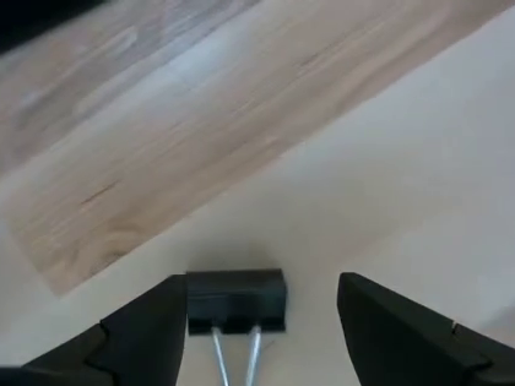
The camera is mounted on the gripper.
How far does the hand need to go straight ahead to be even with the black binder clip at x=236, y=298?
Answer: 0.4 inches
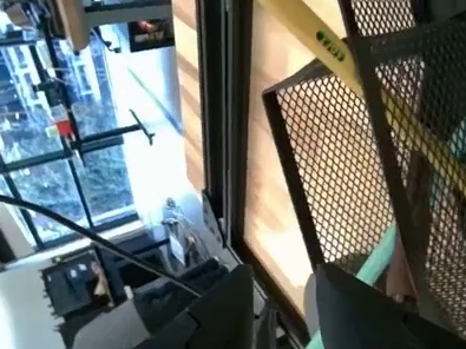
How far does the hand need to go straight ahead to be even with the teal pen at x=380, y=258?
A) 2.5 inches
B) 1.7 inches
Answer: B
